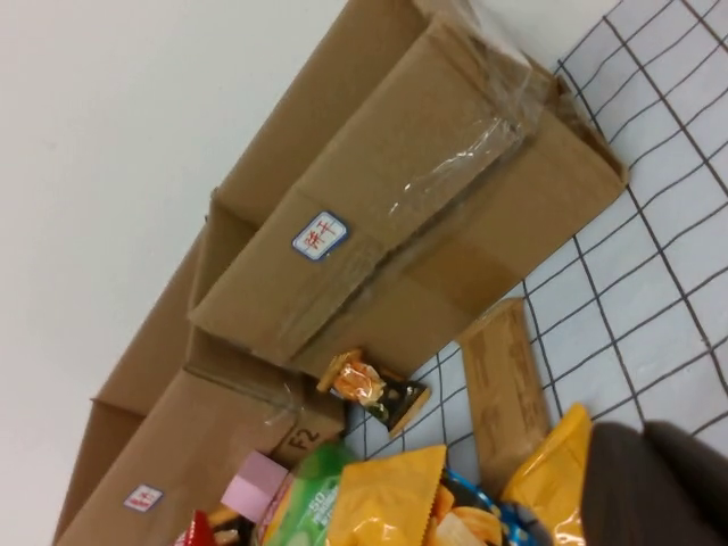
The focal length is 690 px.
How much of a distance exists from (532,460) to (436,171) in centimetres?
18.5

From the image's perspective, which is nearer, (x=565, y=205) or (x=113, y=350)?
(x=565, y=205)

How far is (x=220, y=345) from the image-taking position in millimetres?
552

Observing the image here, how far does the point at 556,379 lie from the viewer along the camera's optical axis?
1.479ft

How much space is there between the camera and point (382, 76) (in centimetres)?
58.0

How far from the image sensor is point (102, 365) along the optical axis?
2.696ft

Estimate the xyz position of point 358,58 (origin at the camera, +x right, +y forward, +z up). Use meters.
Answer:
(-0.002, 0.569, 0.189)

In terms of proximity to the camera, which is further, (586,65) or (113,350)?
(113,350)

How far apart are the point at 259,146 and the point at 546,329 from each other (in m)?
0.302

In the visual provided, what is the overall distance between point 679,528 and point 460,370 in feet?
1.472

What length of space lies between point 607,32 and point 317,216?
1.017 feet

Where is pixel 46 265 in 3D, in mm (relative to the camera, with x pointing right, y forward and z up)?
(-331, 729, 24)

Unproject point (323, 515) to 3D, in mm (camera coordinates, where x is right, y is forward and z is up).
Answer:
(-26, 480, -158)

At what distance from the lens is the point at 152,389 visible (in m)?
0.789

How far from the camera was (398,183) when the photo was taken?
442 mm

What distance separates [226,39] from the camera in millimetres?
591

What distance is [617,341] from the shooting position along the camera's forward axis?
0.426m

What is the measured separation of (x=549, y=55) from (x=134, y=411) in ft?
1.929

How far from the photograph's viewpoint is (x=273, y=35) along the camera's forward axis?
59.0 centimetres

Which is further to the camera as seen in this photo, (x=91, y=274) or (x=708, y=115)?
(x=91, y=274)

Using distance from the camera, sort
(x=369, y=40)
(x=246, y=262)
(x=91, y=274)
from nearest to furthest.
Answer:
1. (x=246, y=262)
2. (x=369, y=40)
3. (x=91, y=274)

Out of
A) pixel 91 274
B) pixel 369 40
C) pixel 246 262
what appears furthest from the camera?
pixel 91 274

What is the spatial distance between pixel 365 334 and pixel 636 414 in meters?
0.213
